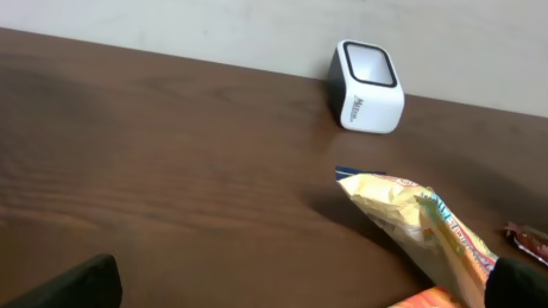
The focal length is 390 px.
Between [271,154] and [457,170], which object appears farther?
[457,170]

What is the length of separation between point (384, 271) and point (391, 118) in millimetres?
244

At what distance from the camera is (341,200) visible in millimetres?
397

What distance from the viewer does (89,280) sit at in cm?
8.8

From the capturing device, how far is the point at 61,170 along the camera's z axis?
0.35m

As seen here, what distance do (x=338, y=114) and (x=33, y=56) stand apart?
1.283 feet

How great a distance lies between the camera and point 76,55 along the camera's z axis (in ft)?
1.70

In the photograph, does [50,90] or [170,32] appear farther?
[170,32]

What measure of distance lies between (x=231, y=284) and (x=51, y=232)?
137 mm

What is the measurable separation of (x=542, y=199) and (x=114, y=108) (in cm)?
55.0

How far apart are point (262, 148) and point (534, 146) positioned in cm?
49.2

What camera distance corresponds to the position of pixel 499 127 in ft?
2.15

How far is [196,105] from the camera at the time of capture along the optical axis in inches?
19.03

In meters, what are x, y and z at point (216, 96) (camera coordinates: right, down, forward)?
(-0.074, -0.075, 0.511)

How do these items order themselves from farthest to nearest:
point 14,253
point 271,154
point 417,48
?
point 417,48 > point 271,154 > point 14,253

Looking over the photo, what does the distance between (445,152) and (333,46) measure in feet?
0.78

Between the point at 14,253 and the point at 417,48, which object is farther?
the point at 417,48

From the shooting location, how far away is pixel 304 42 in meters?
0.60

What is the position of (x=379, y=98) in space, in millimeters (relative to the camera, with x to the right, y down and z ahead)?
(138, -73, 493)

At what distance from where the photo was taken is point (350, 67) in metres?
0.51

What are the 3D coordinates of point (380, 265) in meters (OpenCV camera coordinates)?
(0.094, 0.098, 0.336)

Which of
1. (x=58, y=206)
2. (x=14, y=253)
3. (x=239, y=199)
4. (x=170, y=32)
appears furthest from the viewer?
(x=170, y=32)

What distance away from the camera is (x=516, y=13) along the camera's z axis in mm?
610
